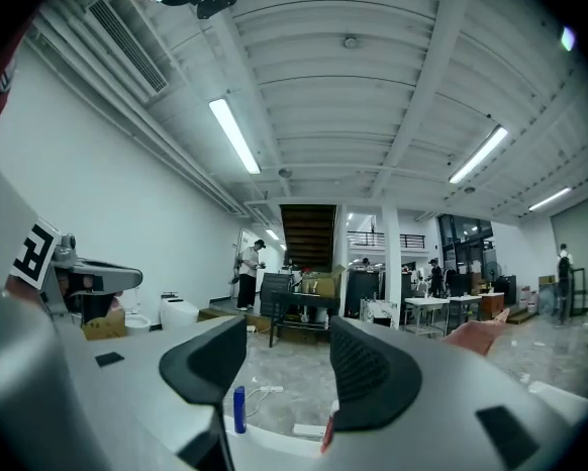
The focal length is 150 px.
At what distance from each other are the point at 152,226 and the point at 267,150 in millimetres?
2097

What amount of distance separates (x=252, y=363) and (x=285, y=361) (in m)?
0.44

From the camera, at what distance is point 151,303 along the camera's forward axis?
160.3cm

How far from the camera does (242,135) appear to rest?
151.2 centimetres

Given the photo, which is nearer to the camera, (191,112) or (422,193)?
(191,112)

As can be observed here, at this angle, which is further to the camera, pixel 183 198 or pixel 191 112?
pixel 183 198

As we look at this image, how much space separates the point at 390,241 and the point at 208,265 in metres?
3.78

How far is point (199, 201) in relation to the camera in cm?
272.8

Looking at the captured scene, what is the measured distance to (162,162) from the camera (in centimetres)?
177.2

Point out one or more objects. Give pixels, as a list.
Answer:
- red bottle (327, 434)
- blue bottle (239, 410)

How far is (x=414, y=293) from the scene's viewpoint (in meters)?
2.55

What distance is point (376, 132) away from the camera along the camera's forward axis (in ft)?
5.57

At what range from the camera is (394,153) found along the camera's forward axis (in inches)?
71.09

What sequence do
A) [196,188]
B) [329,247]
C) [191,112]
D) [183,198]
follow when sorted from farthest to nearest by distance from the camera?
[329,247], [196,188], [183,198], [191,112]

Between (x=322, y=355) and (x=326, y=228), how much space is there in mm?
2915

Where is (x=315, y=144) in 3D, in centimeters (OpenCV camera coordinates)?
(32.6, -133.4, 203.7)

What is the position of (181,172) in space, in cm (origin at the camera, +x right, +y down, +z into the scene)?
(-184.1, -106.0, 204.9)

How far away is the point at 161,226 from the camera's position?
1879 millimetres
